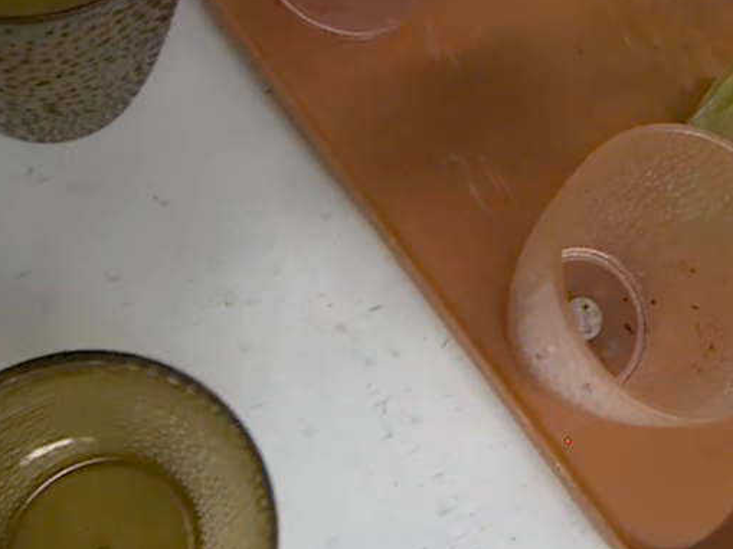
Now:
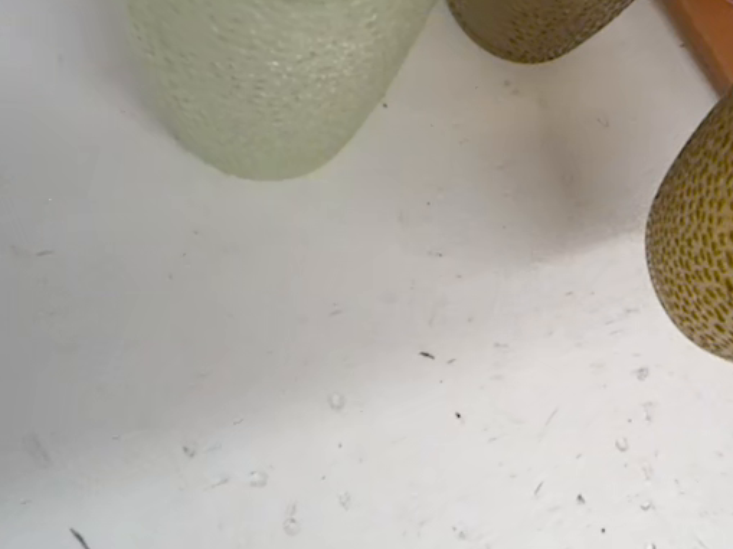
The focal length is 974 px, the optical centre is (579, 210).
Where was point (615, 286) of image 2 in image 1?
hidden
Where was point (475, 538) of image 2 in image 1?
out of view
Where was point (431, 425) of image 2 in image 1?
out of view
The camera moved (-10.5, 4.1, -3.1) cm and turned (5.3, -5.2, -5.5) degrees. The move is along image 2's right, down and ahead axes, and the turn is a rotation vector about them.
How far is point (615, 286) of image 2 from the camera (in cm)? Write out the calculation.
Match in image 1: hidden, so can't triangulate
Depth ≈ 30.8 cm
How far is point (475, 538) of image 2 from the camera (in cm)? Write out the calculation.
Match in image 1: out of view, so can't triangulate
Depth ≈ 26.9 cm
